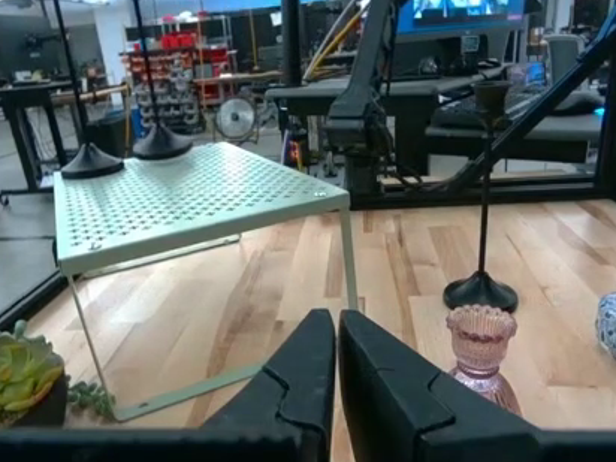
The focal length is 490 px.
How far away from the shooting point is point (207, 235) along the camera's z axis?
37.3 centimetres

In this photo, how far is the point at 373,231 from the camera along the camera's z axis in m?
0.693

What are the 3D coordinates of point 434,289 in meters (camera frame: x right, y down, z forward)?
(0.138, 0.064, 0.535)

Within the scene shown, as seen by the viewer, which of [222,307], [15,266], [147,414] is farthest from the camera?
[15,266]

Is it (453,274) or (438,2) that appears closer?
(453,274)

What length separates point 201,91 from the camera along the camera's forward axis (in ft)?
12.944

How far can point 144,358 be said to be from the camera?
0.452m

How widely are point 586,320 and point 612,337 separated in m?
0.059

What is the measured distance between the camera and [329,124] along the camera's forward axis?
2.289 feet

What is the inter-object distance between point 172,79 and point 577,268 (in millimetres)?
3801

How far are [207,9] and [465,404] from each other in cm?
434.1

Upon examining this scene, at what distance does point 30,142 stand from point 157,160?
317.5 cm

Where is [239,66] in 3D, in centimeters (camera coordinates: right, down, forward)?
(-56.1, -134.4, 398.0)

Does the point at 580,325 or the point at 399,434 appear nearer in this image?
the point at 399,434

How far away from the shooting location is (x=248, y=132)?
3427 millimetres

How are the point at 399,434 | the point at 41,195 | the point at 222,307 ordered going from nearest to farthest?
the point at 399,434
the point at 222,307
the point at 41,195

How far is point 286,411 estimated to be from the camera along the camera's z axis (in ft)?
0.202

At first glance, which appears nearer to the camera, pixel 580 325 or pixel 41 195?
pixel 580 325

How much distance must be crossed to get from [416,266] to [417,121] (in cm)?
40.7

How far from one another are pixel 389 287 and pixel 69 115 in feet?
11.718

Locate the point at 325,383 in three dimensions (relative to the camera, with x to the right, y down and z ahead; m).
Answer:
(0.002, 0.023, 0.071)

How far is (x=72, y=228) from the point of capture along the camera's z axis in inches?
14.95

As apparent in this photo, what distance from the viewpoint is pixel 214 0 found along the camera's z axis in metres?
3.900
